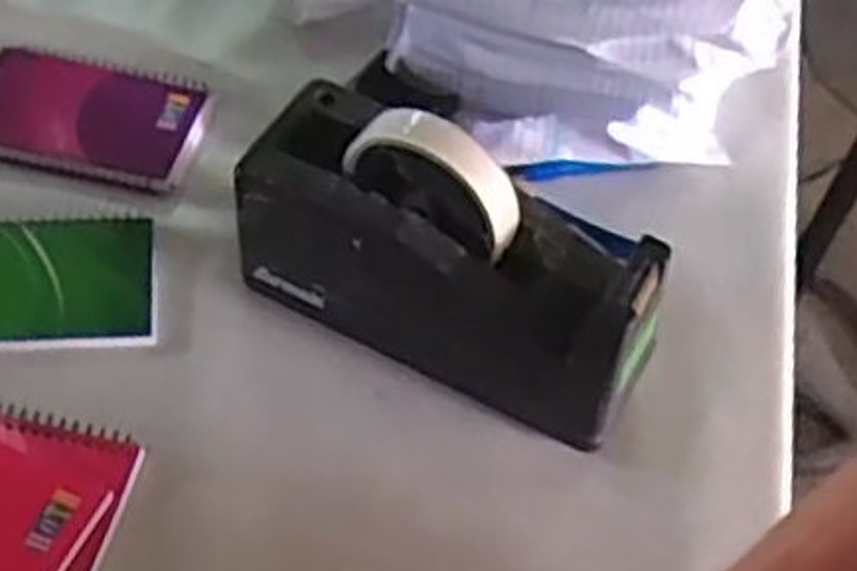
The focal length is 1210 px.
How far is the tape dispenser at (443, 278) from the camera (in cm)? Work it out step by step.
Edge pixels: (240, 160), (648, 360)
Actual size ~ 21.6 cm
Size in pixels = sqrt((648 - 240)**2 + (360 - 160)**2) = 454 px
Depth = focal length * actual size / size in pixels = 1210 * 21.6 / 454 = 57.6 cm
